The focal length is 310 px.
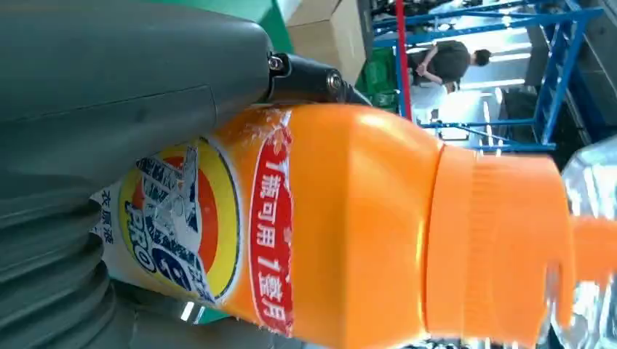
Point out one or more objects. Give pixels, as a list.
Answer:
- bottle (350,226)

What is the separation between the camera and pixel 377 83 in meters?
2.75

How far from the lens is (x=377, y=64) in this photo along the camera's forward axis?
264.5cm

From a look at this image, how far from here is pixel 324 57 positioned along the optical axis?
76.1cm
